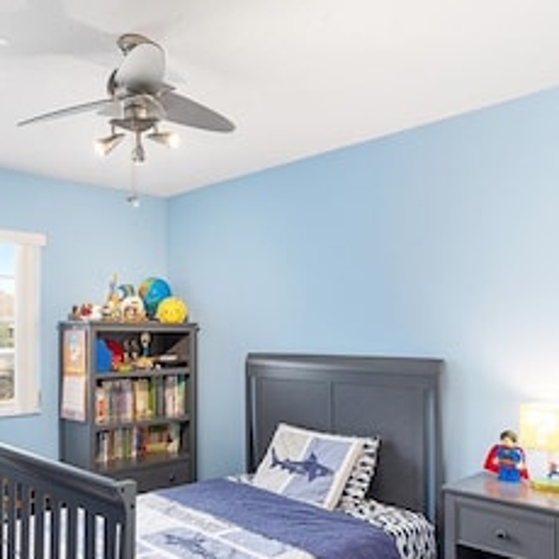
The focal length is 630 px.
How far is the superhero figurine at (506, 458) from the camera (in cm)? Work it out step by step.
Opposite edges: (509, 430), (509, 480)
Physical size ≈ 24.7 cm
Apparent size = 480 - 430 = 50 px
Depth = focal length * physical size / apparent size = 630 * 24.7 / 50 = 311.2 cm
